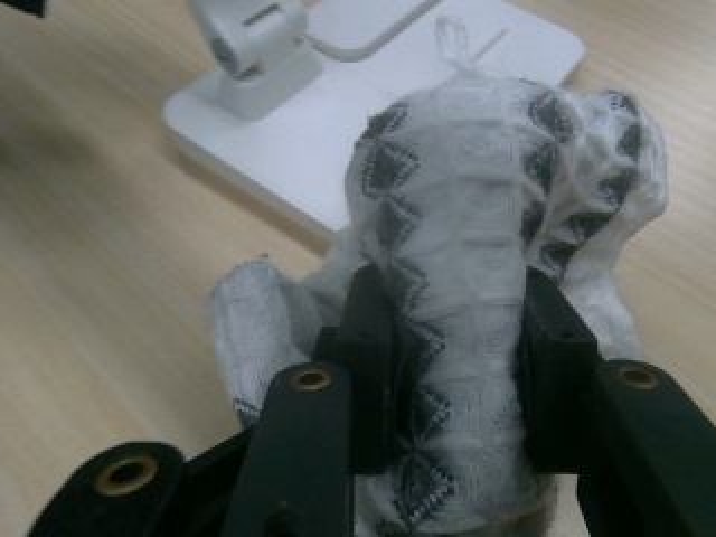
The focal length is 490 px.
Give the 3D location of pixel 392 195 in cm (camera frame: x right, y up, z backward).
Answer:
(0.6, 1.2, -7.8)

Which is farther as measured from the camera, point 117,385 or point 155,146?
point 155,146

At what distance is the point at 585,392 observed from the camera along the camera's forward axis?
0.068 metres

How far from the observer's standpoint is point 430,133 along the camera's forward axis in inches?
3.00

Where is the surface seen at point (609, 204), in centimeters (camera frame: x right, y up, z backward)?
(4.9, 1.2, -9.0)

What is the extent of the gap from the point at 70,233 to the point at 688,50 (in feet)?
1.024

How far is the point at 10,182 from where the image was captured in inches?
8.05

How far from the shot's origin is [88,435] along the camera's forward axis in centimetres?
14.9

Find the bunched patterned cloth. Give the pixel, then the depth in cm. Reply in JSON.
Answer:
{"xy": [455, 278], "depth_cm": 7.4}

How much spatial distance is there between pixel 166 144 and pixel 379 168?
0.537 feet

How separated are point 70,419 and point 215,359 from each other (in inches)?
1.71

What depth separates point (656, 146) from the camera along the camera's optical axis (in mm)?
91

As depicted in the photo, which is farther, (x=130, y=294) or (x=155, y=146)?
(x=155, y=146)

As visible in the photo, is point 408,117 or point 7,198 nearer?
point 408,117

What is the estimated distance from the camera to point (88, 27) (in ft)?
0.865

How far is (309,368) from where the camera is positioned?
0.071 meters

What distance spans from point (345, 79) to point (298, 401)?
0.178 meters

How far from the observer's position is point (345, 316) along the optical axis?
7.8 centimetres
